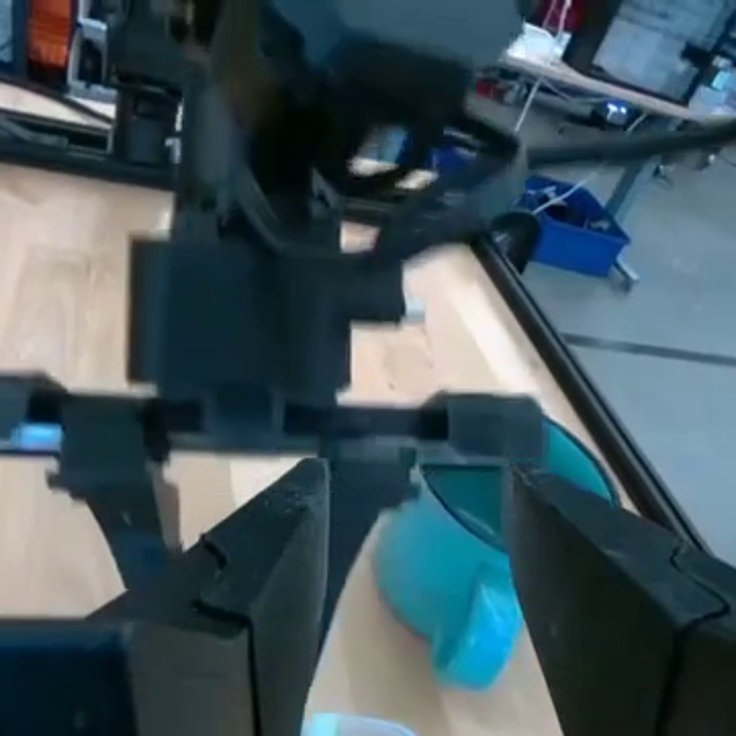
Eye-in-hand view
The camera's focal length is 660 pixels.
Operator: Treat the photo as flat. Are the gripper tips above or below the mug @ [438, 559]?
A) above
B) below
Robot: A
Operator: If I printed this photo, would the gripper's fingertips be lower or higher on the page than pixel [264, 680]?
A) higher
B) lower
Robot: A
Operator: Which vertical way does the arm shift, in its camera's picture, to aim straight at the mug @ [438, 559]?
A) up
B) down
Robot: B
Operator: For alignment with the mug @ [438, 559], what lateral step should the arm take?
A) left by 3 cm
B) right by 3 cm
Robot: B
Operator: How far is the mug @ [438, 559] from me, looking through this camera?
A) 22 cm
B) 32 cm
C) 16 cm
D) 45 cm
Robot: B
